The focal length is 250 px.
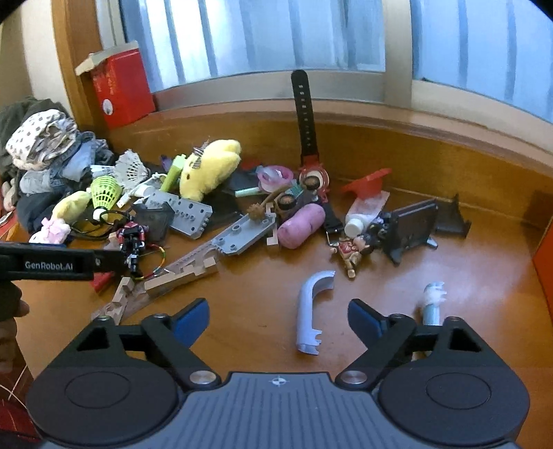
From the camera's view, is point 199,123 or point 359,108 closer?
point 359,108

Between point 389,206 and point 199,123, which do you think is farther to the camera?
point 199,123

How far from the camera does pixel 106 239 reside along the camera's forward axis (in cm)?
31.6

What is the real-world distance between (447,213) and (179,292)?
0.32 metres

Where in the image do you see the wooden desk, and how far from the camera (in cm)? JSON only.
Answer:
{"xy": [467, 276], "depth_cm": 20.8}

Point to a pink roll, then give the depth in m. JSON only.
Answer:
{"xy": [301, 225], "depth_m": 0.253}

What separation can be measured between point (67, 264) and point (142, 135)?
423 mm

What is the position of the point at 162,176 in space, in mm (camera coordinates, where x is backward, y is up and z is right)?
(-382, 104, -191)

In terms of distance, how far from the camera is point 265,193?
338mm

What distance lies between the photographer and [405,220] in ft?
0.72

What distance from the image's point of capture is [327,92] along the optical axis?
15.64 inches

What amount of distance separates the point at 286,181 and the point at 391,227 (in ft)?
0.46

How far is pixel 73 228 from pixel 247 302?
32.6 centimetres

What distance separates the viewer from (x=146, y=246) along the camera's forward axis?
0.942 ft

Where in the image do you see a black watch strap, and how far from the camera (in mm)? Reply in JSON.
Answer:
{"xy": [306, 114], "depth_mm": 261}

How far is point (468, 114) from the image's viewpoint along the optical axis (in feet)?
0.93

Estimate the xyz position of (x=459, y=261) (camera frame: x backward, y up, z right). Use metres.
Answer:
(-0.223, -0.023, 0.189)

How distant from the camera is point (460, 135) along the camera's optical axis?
9.73 inches

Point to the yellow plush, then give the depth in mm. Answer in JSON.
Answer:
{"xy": [209, 168], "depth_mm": 305}

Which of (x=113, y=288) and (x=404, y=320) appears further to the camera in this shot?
(x=113, y=288)

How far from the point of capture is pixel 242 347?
7.54 inches
